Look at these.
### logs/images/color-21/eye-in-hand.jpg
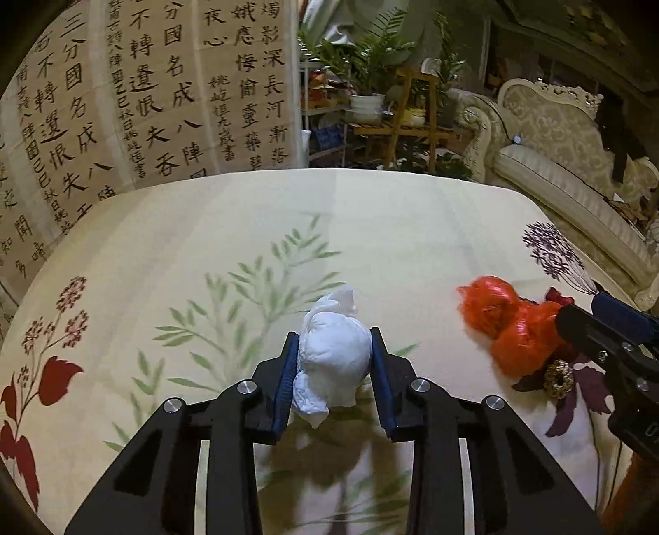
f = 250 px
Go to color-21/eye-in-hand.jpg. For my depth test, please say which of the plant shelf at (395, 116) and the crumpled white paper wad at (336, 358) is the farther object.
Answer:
My answer is the plant shelf.
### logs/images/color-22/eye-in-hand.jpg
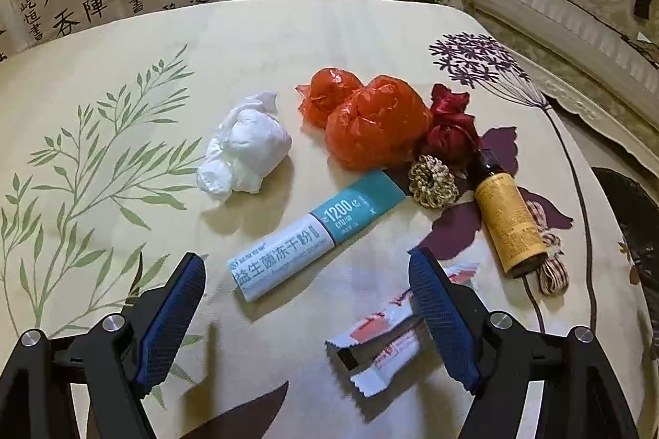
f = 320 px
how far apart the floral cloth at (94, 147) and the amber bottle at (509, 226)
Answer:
About 25.7 cm, straight-line.
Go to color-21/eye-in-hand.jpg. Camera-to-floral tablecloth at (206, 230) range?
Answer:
Its depth is about 22.5 cm.
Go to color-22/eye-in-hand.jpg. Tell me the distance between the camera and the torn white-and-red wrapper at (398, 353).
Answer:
The depth is 11.4 cm.
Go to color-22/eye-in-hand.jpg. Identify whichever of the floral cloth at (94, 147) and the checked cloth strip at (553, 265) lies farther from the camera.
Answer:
My answer is the floral cloth.
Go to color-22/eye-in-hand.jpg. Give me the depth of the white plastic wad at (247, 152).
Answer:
14.7 cm from the camera.
